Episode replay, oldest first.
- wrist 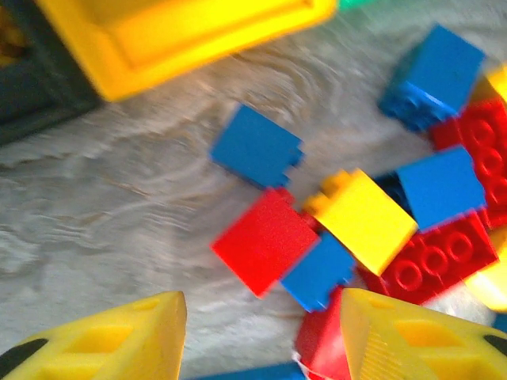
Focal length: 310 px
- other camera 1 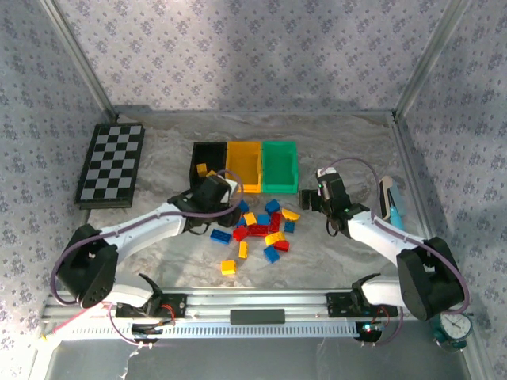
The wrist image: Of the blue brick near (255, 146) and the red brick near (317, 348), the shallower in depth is the red brick.
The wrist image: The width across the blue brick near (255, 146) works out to 0.038 m.
